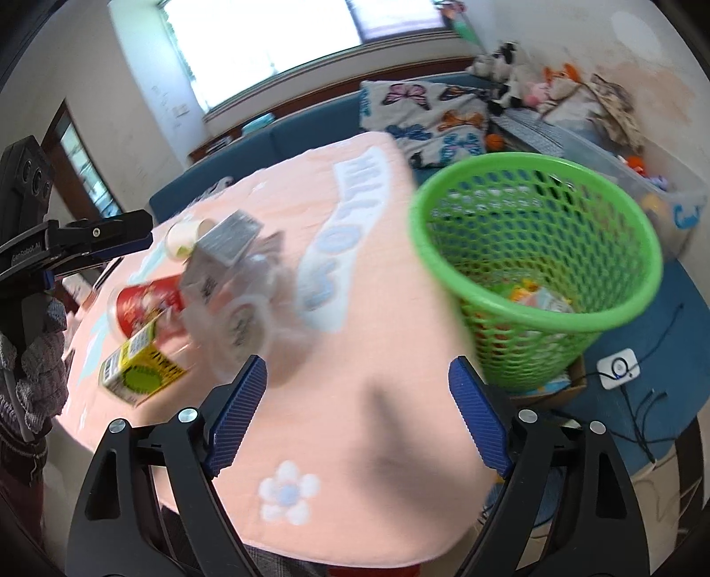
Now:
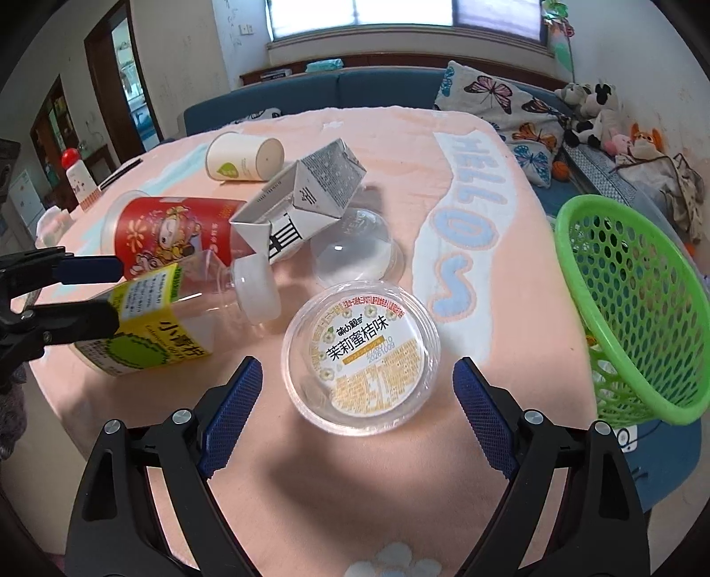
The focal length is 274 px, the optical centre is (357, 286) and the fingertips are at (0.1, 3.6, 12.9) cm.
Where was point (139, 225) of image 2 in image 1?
[129, 305]
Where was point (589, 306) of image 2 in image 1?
[434, 264]
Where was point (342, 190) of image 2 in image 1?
[231, 248]
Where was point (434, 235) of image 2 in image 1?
[315, 253]
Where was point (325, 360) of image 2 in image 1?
[234, 349]
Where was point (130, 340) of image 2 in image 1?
[136, 371]
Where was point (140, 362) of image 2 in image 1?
[146, 388]
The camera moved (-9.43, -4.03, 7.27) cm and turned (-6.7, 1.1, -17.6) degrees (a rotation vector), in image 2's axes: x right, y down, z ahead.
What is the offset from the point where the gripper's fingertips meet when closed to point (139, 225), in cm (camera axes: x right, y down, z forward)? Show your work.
Same point in image 1: (129, 305)
Lens distortion: too large to triangulate
Estimated depth ≈ 14.5 cm
Right of the camera ≈ -15.6 cm
Down from the camera ≈ -4.3 cm
Offset = (right, down, depth) - fingertips = (-15.6, -4.3, 14.5) - (0.1, 3.6, 12.9) = (-15.7, -7.9, 1.6) cm
Between the fingers? no
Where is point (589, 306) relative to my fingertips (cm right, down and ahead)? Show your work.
Same point in image 1: (434, 264)
Lens distortion: too large to triangulate
Estimated depth ≈ 13.4 cm
Right of the camera ≈ 15.6 cm
Down from the camera ≈ 1.4 cm
Offset = (right, down, depth) - fingertips = (15.6, 1.4, 13.4) - (0.1, 3.6, 12.9) = (15.5, -2.2, 0.5) cm
Between the fingers? no
